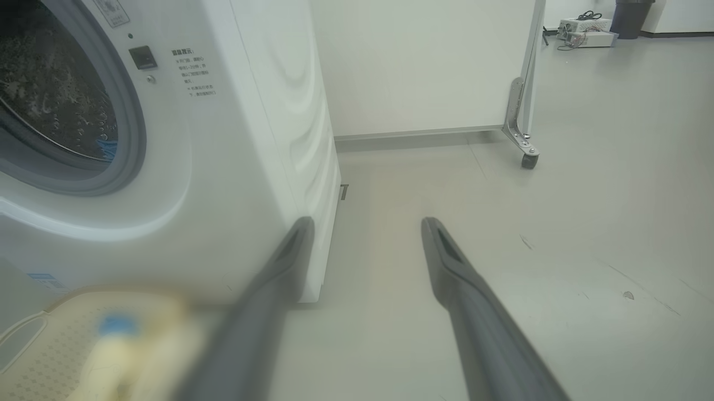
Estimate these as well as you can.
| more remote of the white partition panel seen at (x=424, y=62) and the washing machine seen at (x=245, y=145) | The white partition panel. |
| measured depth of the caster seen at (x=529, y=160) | 72.3 cm. |
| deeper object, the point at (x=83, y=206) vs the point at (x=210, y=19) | The point at (x=83, y=206). |
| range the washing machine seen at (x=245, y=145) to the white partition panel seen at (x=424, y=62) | 62.3 cm. |
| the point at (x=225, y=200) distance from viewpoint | 32.2 cm. |
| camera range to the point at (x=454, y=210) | 63.9 cm. |
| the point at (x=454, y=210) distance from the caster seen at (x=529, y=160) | 28.2 cm. |
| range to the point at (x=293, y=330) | 45.0 cm. |
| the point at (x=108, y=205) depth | 35.5 cm. |
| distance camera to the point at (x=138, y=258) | 39.8 cm. |
